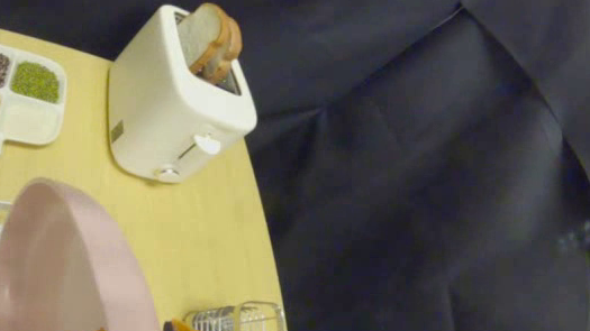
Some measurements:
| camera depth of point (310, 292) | 92.9 centimeters |
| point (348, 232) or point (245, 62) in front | Point (245, 62) |
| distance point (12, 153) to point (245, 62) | 55.5 centimeters |
